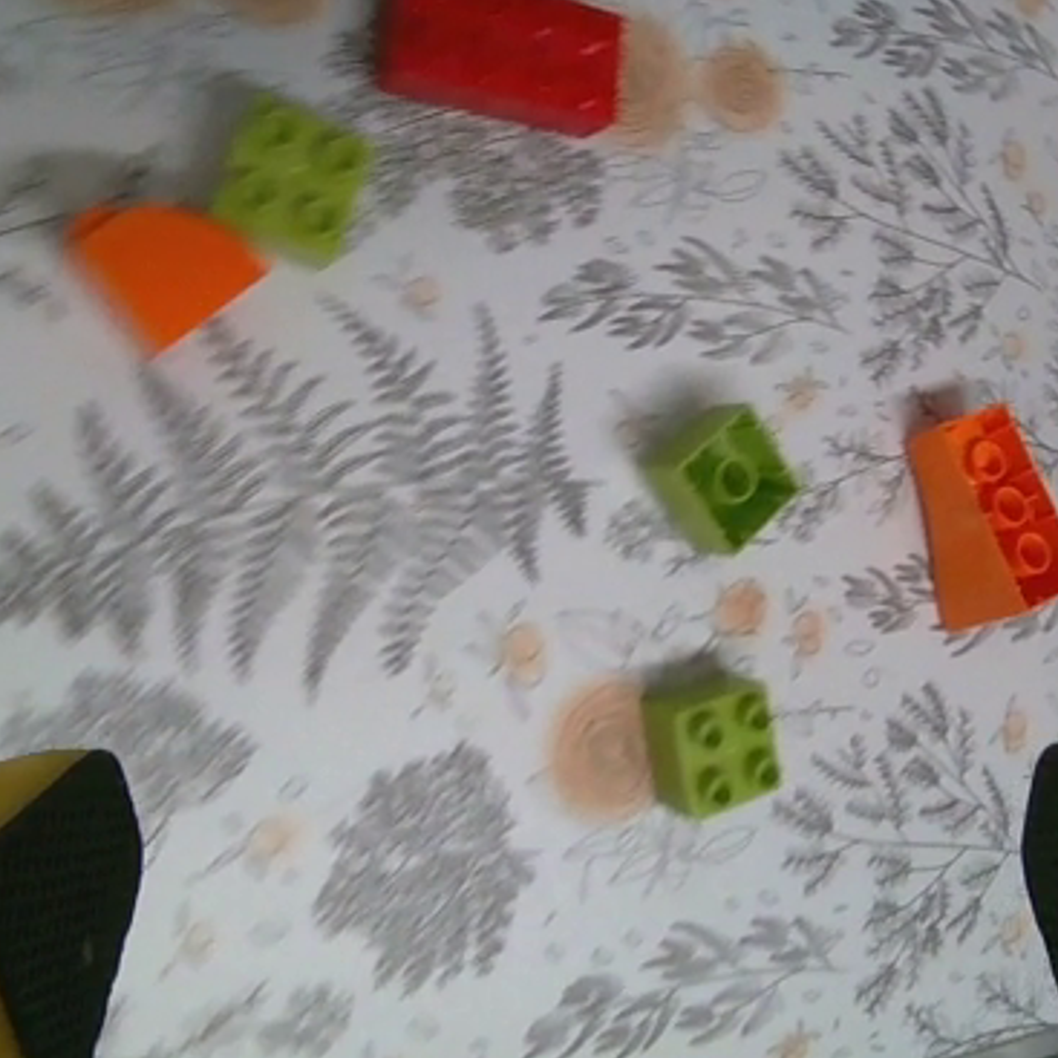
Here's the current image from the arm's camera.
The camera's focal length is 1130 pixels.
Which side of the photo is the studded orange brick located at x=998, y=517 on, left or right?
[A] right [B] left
A
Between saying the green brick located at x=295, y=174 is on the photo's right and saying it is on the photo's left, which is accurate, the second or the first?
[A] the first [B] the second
B
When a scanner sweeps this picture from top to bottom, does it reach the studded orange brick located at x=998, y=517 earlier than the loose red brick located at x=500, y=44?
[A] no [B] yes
A
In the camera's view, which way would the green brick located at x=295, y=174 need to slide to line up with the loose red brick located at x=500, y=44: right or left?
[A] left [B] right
B
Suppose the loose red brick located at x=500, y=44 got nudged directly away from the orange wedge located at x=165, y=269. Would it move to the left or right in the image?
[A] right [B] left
A
